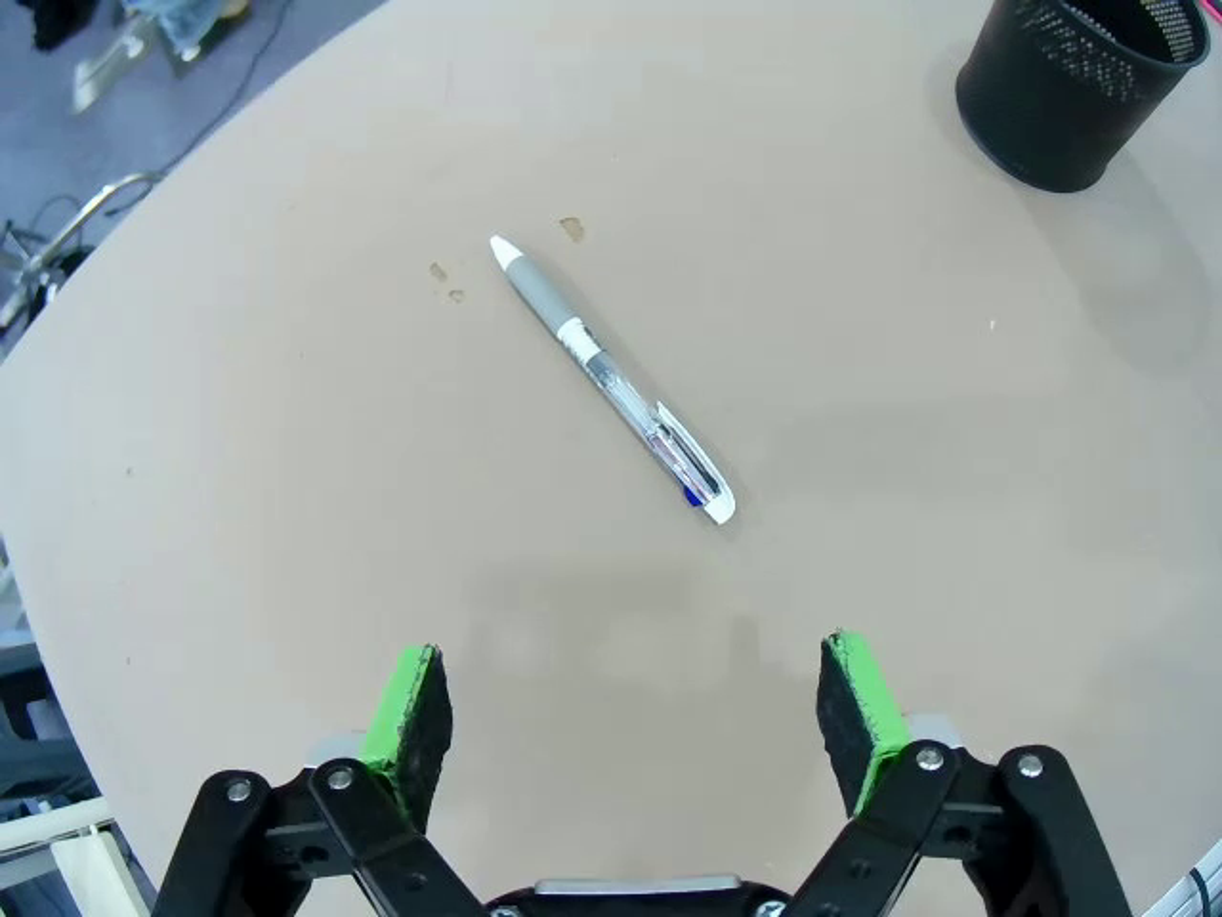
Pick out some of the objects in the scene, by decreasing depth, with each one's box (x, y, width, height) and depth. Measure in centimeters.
white and gray pen: [491, 235, 244, 288]; 24.1 cm
black mesh pen holder: [957, 0, 252, 191]; 18.2 cm

